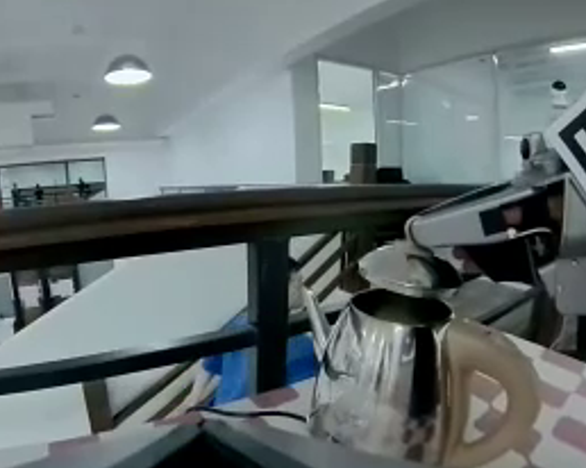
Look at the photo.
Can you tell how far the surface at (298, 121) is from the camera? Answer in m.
3.46 metres
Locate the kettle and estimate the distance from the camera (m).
(380, 378), 0.29 metres
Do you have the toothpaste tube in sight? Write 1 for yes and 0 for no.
0
